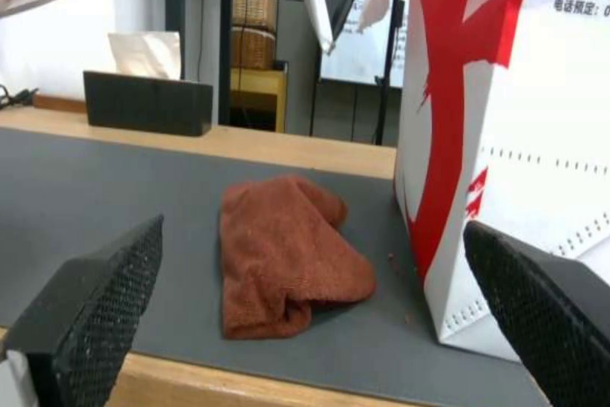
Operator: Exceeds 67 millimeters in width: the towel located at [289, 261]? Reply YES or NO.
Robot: YES.
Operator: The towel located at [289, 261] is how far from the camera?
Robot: 229 millimeters.
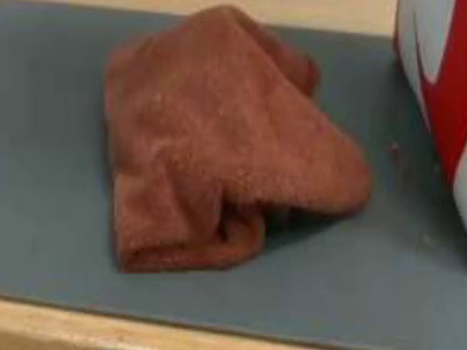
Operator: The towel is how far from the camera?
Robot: 229 millimeters.
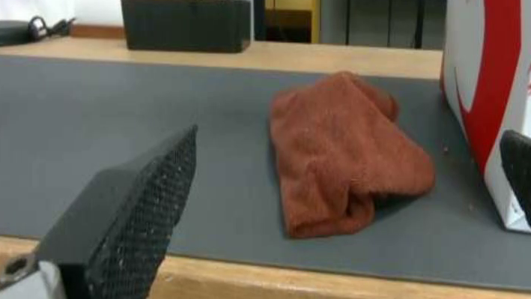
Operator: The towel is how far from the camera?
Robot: 227 millimeters.
